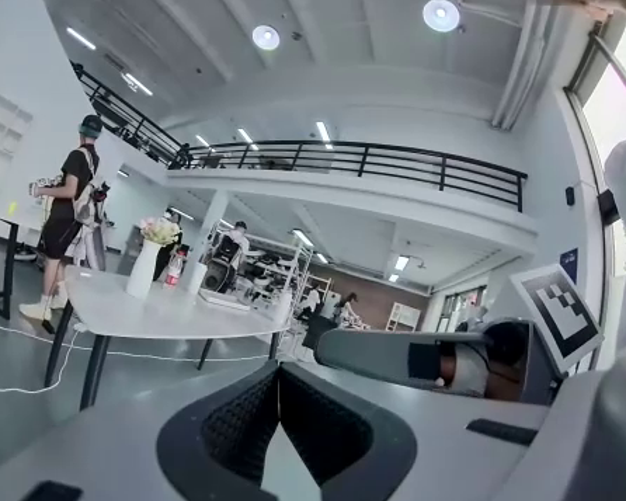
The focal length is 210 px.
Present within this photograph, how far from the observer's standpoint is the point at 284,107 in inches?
195.82

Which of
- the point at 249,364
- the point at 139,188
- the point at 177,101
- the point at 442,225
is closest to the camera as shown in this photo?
the point at 249,364

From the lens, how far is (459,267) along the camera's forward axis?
4.885 metres

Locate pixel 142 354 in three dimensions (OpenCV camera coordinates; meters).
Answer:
(-1.429, 0.892, 1.329)

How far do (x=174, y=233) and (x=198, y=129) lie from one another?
9177 mm

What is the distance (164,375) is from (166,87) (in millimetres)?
8887

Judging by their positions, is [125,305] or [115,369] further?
[115,369]

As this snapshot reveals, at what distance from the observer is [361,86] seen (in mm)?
4262

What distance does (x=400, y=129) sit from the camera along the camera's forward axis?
3894mm

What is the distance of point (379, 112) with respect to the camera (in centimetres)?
415.0

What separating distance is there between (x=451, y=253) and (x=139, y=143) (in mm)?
8218

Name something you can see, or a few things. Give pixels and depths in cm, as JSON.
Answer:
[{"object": "vase", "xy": [148, 271], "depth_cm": 70.2}]

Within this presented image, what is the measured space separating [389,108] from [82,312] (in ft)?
17.745

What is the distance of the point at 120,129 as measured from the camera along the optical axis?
3.703m

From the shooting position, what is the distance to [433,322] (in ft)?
21.199

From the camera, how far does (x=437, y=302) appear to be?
6604mm

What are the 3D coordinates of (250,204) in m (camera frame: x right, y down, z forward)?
(-1.684, -1.293, 5.581)

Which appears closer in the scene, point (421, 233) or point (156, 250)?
point (156, 250)
